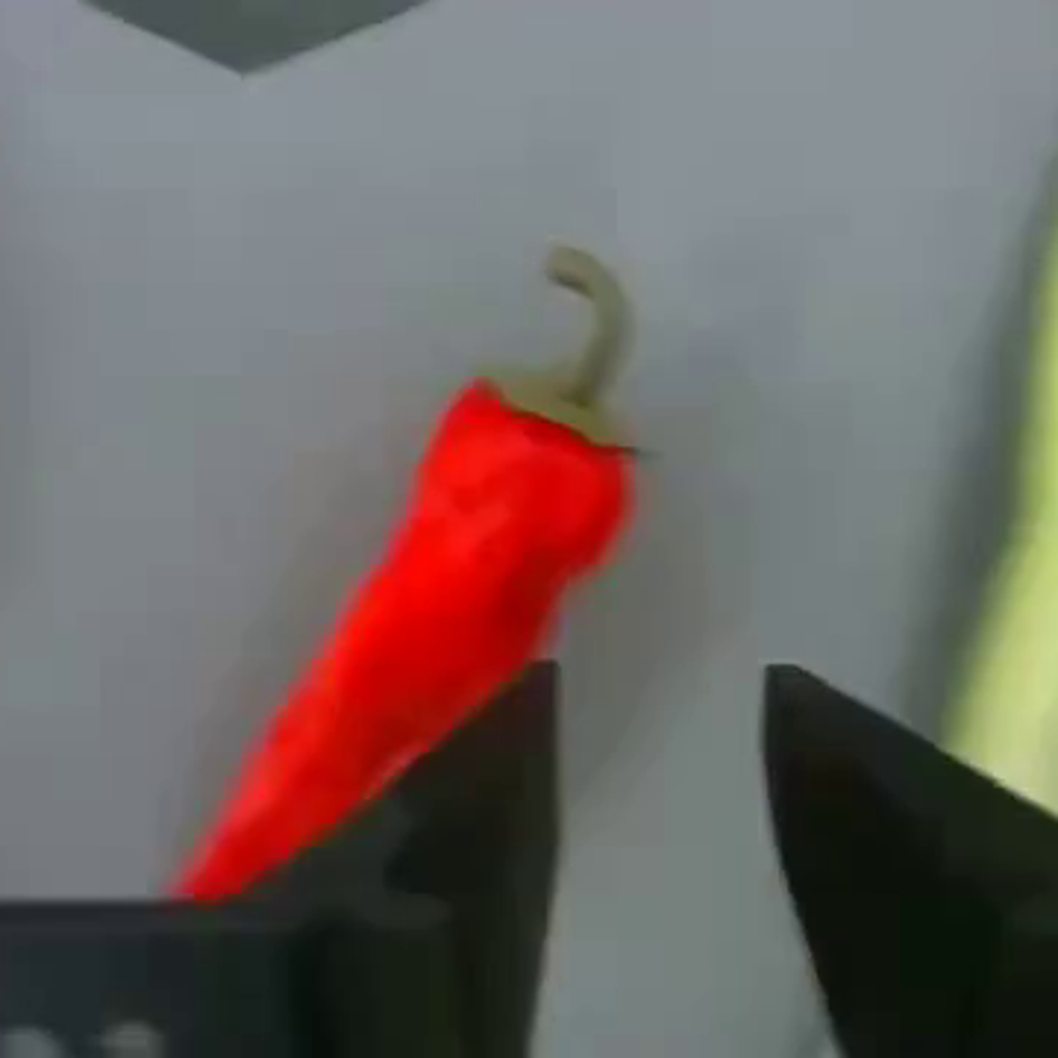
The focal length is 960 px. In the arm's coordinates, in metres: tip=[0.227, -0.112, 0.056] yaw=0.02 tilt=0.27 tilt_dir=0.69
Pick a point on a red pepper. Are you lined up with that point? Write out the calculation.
Red pepper: pixel (521, 483)
Spot straight below the gripper: (575, 600)
Offset right in the picture ≈ -0.013 m
Offset up in the picture ≈ 0.022 m
Picture right, in the arm's axes = (cos(yaw), sin(yaw)) = (cos(0.02), sin(0.02)) = (1.000, 0.020)
Picture up, in the arm's axes = (-sin(yaw), cos(yaw)) = (-0.020, 1.000)
Move = offset right × picture right + offset up × picture up = -0.013 × (1.000, 0.020) + 0.022 × (-0.020, 1.000) = (-0.013, 0.022) m
New position = tip + move = (0.227, -0.112) + (-0.013, 0.022) = (0.214, -0.090) m
Distance to move = √((-0.013)² + 0.022²) = 0.026 m
Lined up (within 0.02 m)? 0.026 ≥ 0.02, so no
